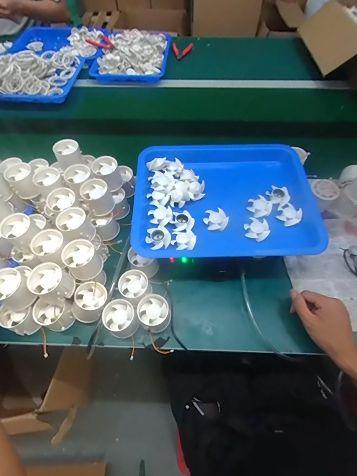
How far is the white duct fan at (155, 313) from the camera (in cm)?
42.8
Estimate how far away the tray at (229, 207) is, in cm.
48.4
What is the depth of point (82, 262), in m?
0.392
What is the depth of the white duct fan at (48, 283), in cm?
39.6
